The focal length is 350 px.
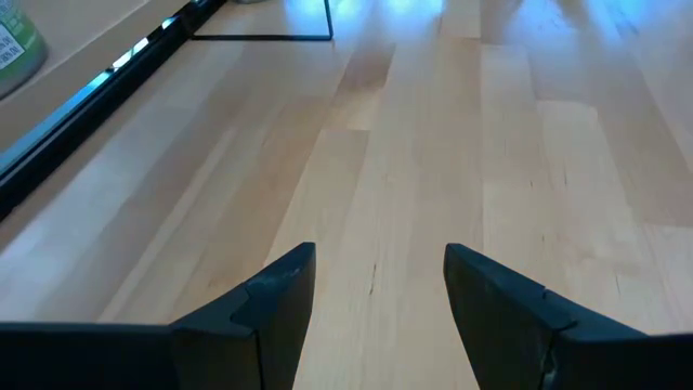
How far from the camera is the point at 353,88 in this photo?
1.161ft

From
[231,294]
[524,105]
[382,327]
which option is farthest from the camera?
[524,105]

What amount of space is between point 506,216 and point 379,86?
0.185 meters

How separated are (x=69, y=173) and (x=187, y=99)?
0.431ft

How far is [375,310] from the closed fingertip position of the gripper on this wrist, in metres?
0.108

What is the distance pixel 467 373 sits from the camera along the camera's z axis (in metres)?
0.181

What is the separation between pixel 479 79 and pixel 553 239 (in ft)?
0.605

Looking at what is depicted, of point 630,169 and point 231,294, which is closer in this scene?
point 231,294

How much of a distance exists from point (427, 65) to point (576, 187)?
195 millimetres

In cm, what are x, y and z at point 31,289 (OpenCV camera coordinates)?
(-22.1, 6.3, 24.2)

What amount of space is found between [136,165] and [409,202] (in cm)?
24.6

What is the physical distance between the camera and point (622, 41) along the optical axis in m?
0.356

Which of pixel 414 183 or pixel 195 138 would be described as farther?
pixel 195 138

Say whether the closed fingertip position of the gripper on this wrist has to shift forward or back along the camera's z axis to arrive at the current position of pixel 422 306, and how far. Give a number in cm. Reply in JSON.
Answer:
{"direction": "forward", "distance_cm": 9.6}

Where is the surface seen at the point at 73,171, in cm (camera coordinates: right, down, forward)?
(-25.4, -2.5, 31.9)

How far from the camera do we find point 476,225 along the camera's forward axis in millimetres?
236

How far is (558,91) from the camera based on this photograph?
12.44 inches

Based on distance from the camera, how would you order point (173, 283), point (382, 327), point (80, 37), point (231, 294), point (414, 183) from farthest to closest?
point (414, 183) → point (173, 283) → point (382, 327) → point (80, 37) → point (231, 294)

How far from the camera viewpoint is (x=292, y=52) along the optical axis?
1.363 feet

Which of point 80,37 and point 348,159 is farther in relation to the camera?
point 348,159

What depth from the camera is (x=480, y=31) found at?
398 millimetres

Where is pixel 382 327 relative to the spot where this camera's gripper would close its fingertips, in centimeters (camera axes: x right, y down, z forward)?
(0.9, 5.5, 9.1)

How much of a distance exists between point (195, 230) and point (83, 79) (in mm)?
140

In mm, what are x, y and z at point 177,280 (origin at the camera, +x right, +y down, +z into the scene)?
(-116, 55, 234)

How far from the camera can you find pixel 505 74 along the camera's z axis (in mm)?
342

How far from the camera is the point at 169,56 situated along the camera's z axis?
1.461ft

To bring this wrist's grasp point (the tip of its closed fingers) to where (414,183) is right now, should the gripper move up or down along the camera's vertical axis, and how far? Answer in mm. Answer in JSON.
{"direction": "up", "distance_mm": 30}
